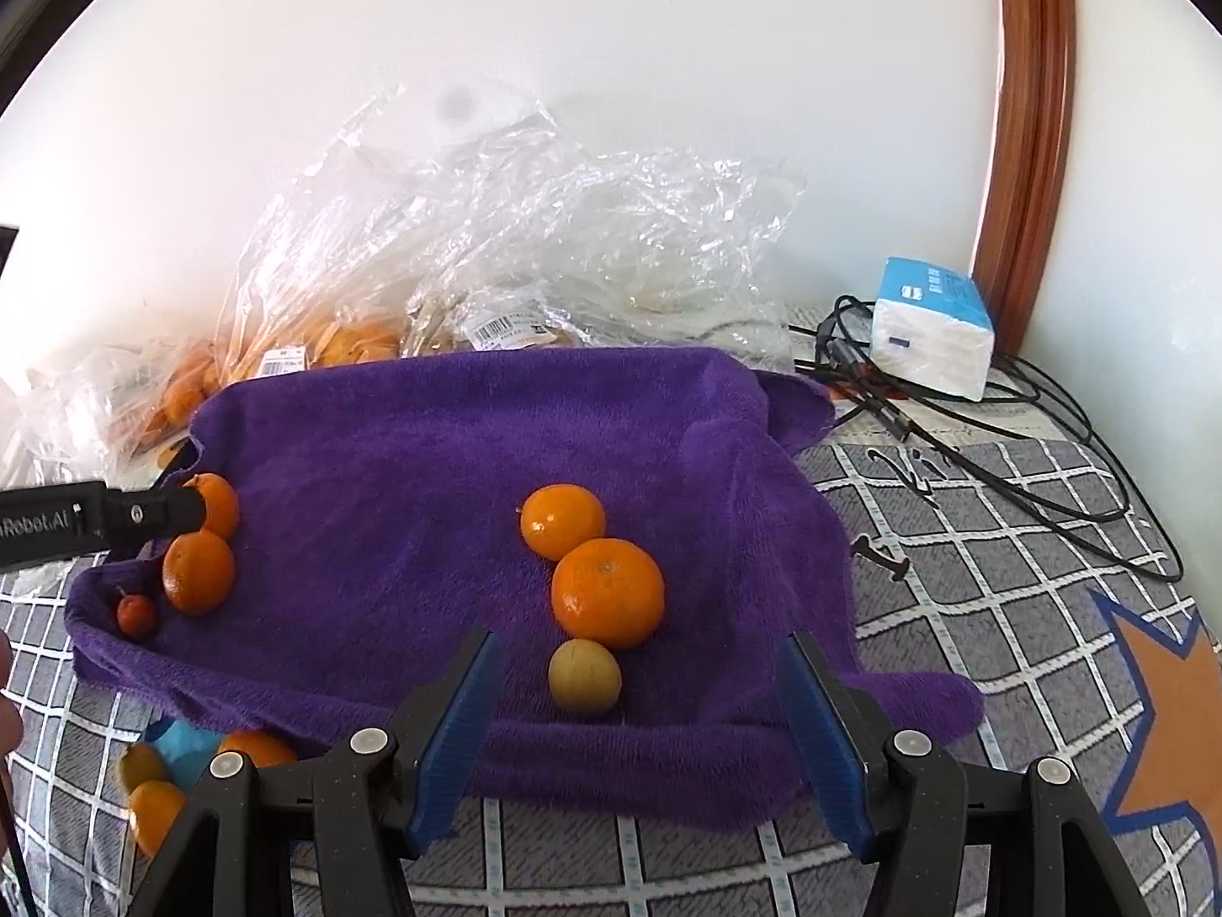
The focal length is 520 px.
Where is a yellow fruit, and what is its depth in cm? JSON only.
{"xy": [585, 676], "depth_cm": 15.3}
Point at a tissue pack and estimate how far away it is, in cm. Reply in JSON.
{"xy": [934, 338], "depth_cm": 29.5}
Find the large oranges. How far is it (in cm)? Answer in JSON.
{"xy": [199, 571], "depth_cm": 16.9}
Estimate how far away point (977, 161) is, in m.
0.339
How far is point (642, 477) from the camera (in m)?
0.245
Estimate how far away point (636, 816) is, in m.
0.137
